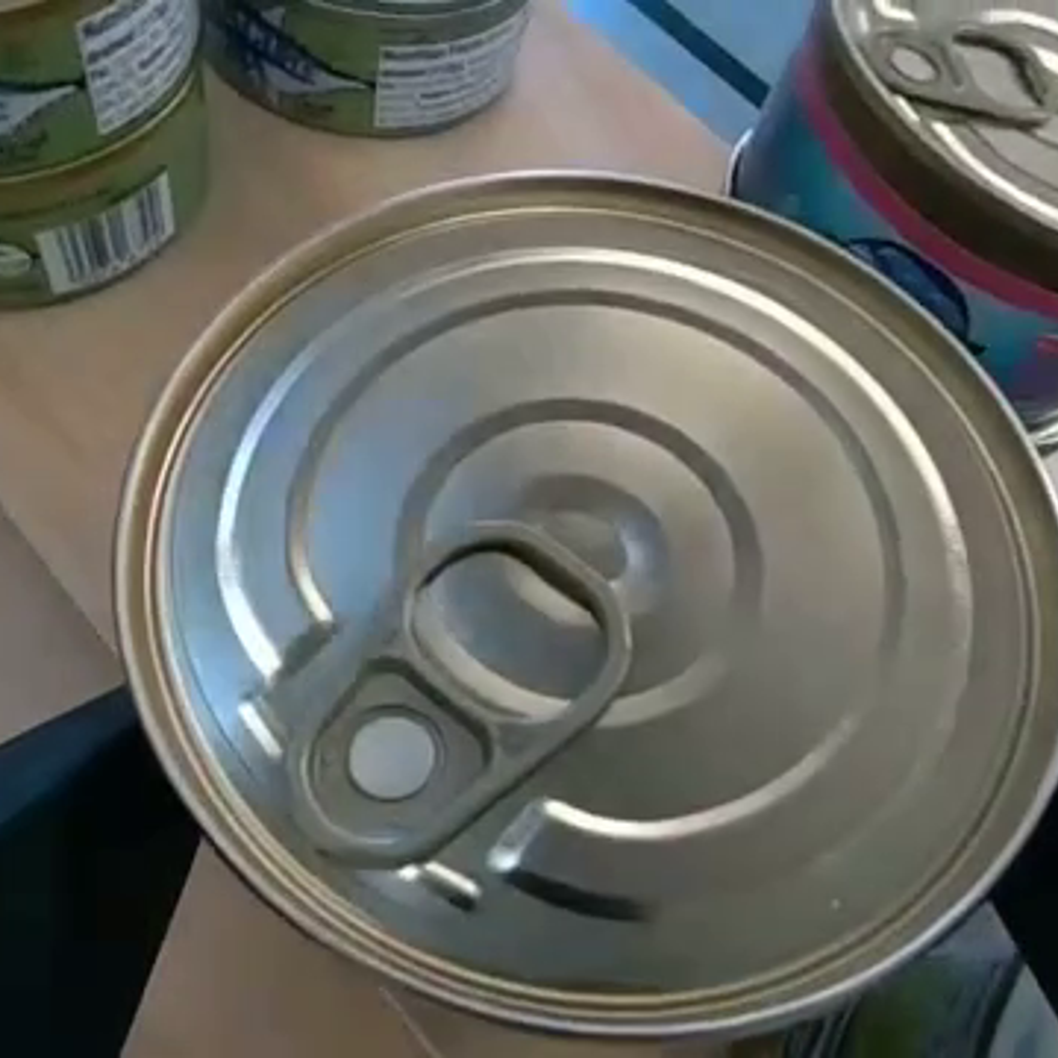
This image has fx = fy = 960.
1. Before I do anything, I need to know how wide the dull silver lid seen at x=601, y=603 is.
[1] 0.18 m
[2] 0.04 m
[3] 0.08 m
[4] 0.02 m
3
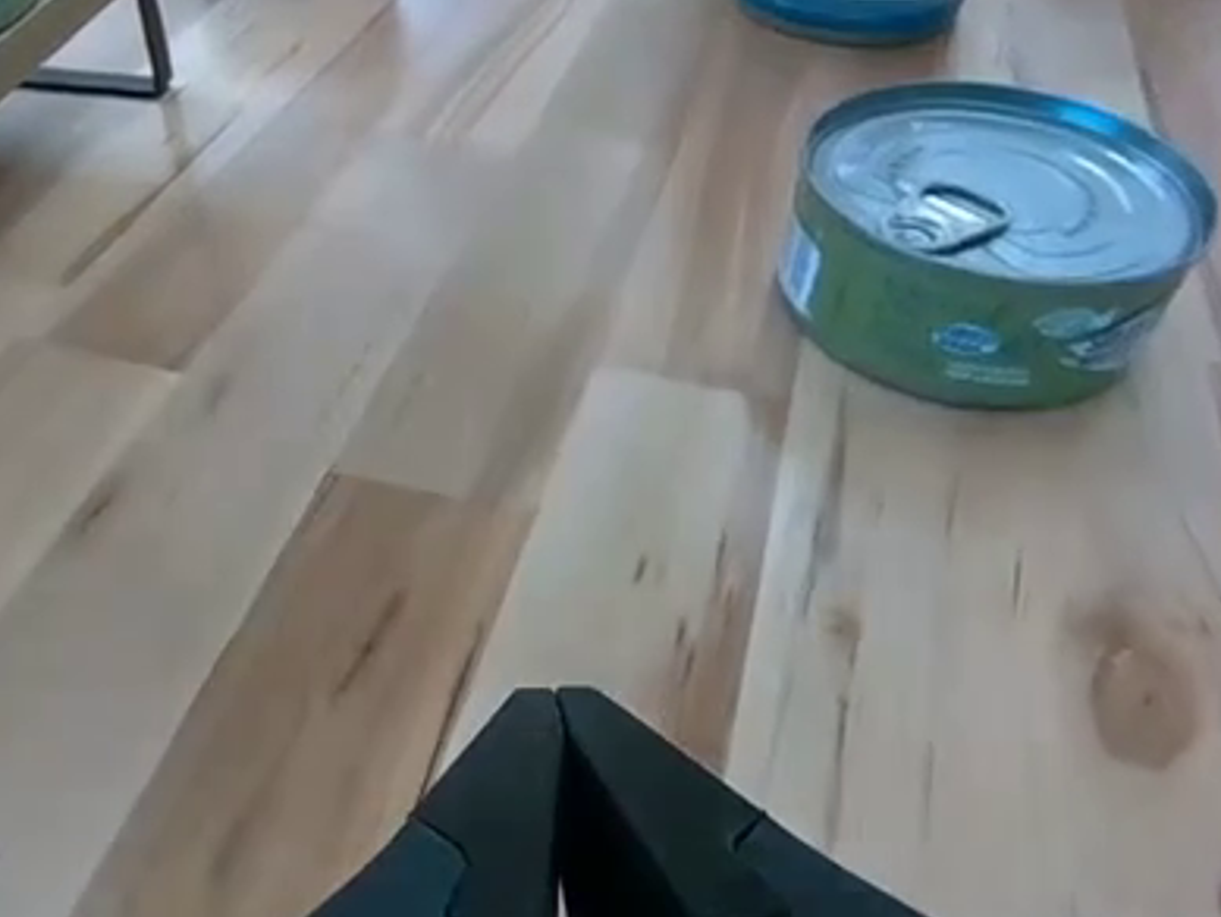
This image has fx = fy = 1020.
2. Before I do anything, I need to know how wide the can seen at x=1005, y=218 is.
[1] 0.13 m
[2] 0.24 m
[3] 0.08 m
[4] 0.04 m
3
